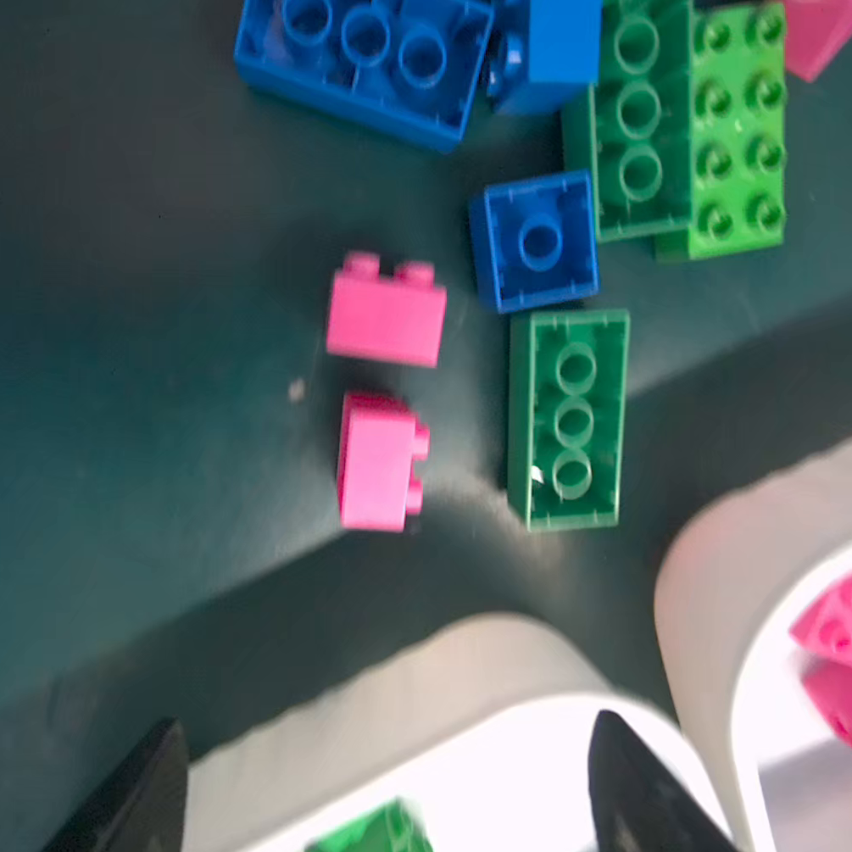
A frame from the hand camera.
> Suppose the green lego at column 625, row 125 and the blue brick at column 359, row 41 swapped spots. In the image, which side of the green lego at column 625, row 125 would the blue brick at column 359, row 41 then be on: right or left?
right
> Which side of the blue brick at column 359, row 41 is the inner side, facing the green lego at column 625, row 125, in the image, left or right?
right
> If objects were handed over in order from the top of the image to the bottom, which of the small pink lego at column 387, row 316 or the green lego at column 625, row 125 would be handed over last?
the small pink lego
